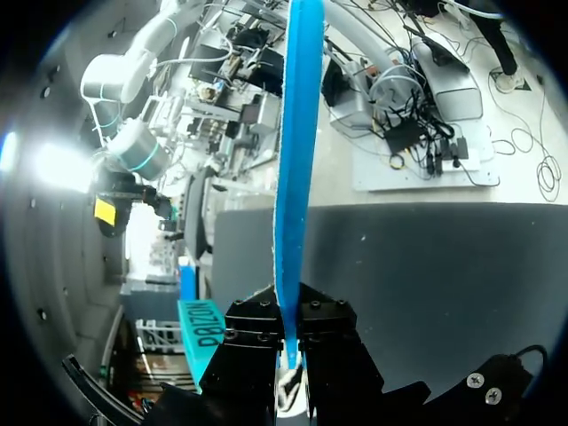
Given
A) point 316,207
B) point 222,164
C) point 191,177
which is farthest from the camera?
point 222,164

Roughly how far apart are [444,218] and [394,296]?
94 millimetres

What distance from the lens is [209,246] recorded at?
1.301 m

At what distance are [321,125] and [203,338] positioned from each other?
1518mm

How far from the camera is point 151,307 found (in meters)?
1.278

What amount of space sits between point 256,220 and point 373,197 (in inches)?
29.69

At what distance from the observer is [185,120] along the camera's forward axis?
2.826 m

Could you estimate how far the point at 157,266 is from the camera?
4305 mm

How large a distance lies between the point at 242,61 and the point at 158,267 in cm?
535.5

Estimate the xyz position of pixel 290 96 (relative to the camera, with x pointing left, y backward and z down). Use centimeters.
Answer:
(0.0, -4.4, -3.4)

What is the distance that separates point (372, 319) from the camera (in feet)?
0.581

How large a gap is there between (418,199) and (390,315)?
786 mm

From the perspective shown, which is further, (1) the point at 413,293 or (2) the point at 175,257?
(2) the point at 175,257

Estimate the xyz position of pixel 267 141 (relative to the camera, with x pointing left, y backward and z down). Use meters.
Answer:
(0.236, -1.907, -0.828)

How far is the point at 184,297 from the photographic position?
1.306 meters

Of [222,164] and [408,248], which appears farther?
[222,164]

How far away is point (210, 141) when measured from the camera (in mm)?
3095

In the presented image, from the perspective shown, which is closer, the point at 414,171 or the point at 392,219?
the point at 392,219

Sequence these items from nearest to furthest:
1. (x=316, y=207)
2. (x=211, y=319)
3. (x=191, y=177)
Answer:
1. (x=316, y=207)
2. (x=211, y=319)
3. (x=191, y=177)

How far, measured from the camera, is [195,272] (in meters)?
1.300

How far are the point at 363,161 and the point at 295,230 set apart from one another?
102.2cm

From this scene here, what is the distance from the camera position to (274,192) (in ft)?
5.161

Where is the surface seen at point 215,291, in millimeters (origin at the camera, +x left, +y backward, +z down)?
(303, -684, 300)
